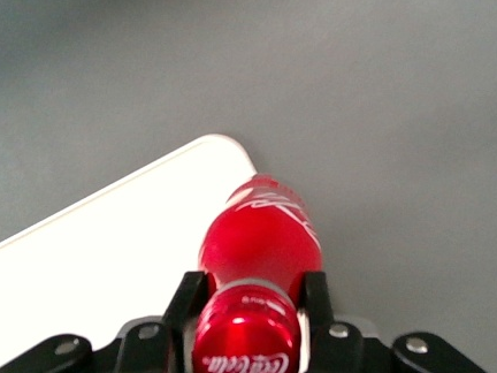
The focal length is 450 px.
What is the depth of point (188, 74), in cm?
42.7
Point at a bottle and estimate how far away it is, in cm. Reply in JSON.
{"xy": [260, 246], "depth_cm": 15.2}
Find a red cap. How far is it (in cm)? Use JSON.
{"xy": [246, 339], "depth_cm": 10.6}
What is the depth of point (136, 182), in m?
0.44
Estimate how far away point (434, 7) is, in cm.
40.8
